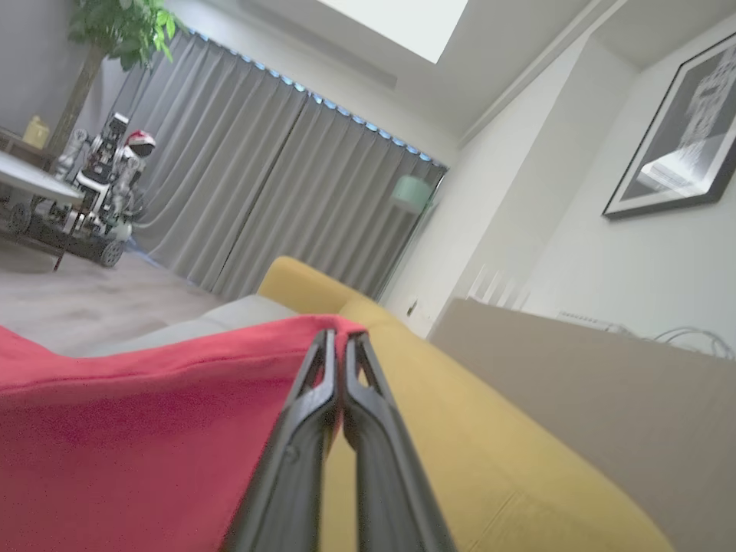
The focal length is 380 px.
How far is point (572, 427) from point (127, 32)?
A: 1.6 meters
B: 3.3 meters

B

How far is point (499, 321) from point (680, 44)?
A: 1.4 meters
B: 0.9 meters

A

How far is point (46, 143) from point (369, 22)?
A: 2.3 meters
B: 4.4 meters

A

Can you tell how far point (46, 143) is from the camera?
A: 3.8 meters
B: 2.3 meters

B

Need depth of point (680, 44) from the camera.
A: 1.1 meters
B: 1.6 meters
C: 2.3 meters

B

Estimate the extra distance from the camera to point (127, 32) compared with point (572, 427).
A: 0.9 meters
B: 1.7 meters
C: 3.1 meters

B

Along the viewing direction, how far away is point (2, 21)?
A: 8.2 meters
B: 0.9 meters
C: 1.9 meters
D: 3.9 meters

C

